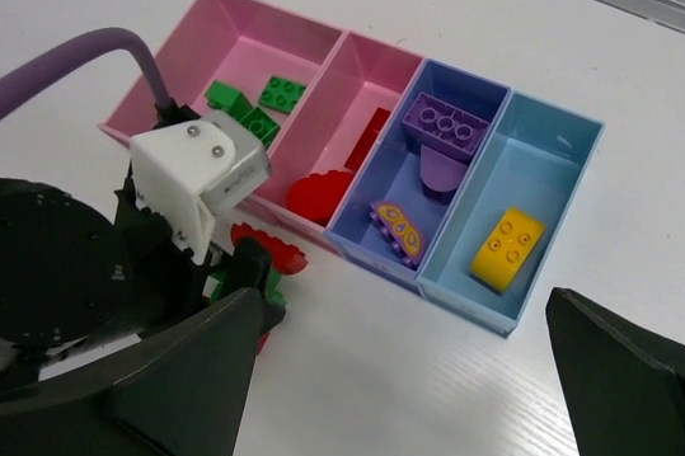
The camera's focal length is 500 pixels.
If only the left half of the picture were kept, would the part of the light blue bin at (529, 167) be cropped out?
yes
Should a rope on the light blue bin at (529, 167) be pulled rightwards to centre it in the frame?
no
